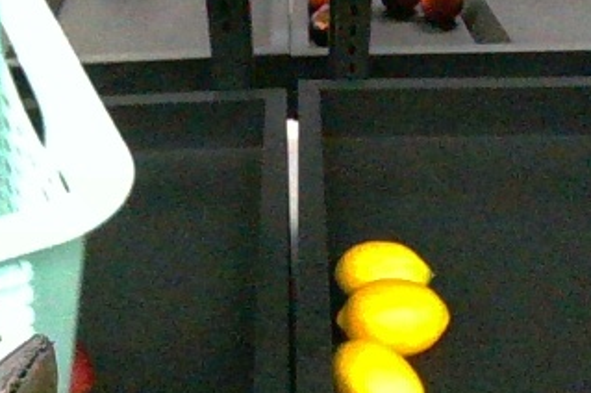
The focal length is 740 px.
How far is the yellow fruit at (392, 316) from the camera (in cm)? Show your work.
True size ~ 6.1 cm
Edge pixels: (391, 278), (394, 348)
Apparent size = sqrt((394 - 391)**2 + (348 - 278)**2) = 70 px
Depth = focal length * true size / apparent size = 740 * 6.1 / 70 = 64.5 cm
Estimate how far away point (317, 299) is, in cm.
60.1
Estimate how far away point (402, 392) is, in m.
0.56
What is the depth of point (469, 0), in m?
1.17
